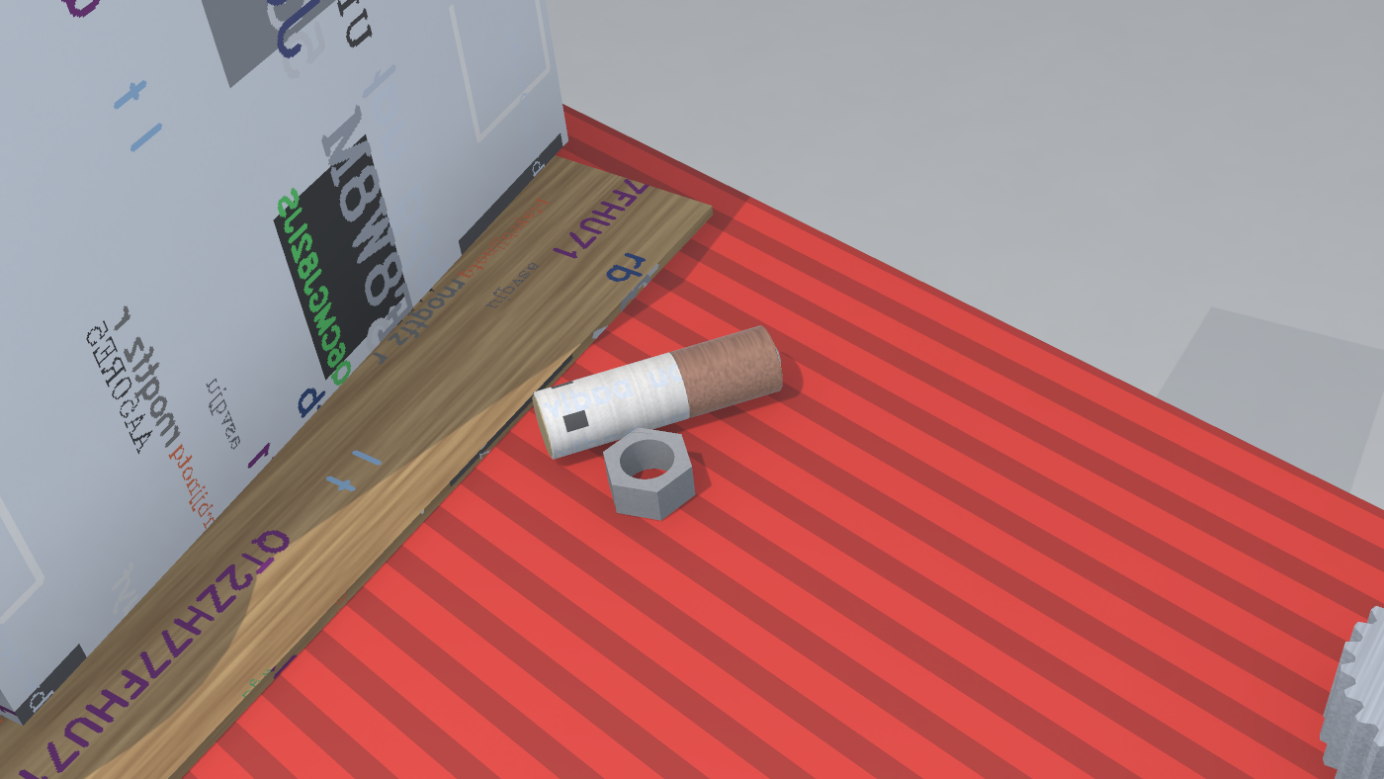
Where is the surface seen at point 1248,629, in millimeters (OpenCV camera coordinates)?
(99, 43, 297)

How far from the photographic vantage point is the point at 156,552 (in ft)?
1.049

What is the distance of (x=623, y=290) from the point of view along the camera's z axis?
14.75 inches

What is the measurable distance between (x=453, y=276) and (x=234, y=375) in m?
0.071

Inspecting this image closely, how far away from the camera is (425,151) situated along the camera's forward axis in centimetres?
36.3

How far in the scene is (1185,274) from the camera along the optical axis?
150.5cm

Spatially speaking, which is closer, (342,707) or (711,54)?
(342,707)

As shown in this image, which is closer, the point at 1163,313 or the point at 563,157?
the point at 563,157

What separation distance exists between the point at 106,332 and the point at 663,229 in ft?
0.458

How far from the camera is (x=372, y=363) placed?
0.364 meters

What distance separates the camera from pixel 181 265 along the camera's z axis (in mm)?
304

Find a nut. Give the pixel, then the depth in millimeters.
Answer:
(644, 457), 335 millimeters

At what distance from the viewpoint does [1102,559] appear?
0.311 metres

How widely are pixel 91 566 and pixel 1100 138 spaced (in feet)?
4.852

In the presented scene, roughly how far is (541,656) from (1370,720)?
141 mm

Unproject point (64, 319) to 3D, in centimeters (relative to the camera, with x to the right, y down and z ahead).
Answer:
(-10.6, -1.2, 28.2)

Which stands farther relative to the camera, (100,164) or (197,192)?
(197,192)

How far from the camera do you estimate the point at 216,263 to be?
312mm
